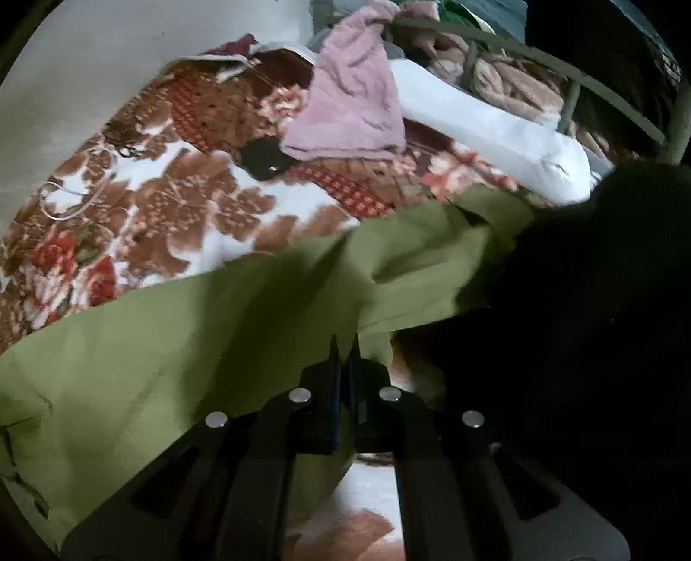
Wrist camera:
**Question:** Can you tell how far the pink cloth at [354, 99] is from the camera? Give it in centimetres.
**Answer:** Somewhere near 36.3 centimetres.

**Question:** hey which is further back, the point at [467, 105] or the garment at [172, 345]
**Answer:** The point at [467, 105], by depth.

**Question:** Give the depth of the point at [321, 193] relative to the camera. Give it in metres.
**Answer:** Estimated at 0.297 metres.

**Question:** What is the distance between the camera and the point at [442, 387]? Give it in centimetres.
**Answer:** Close to 18.0 centimetres.

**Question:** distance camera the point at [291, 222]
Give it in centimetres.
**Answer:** That's 27.5 centimetres.

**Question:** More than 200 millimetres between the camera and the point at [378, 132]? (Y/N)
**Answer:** Y

